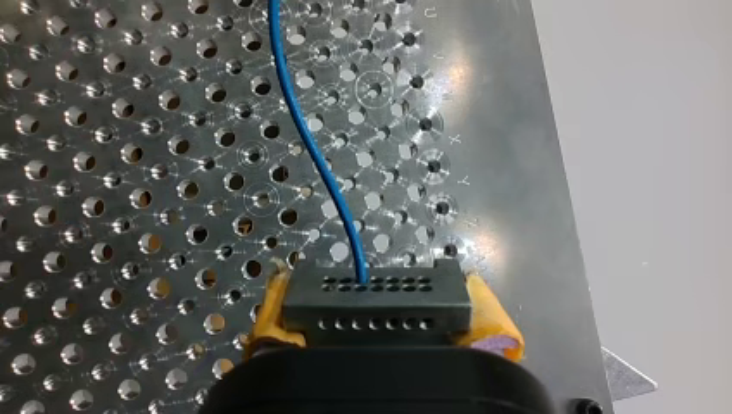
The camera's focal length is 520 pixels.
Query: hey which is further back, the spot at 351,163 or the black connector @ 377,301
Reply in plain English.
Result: Farther: the spot at 351,163
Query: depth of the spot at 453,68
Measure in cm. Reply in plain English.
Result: Its depth is about 24.3 cm.
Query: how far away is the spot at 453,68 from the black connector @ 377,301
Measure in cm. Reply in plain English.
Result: Looks like 16.3 cm.
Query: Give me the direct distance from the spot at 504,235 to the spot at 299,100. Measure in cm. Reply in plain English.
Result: Roughly 11.3 cm.
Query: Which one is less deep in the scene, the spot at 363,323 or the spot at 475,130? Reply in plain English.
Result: The spot at 363,323, by the look of it.
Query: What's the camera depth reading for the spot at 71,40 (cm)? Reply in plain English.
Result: Approximately 22.6 cm.
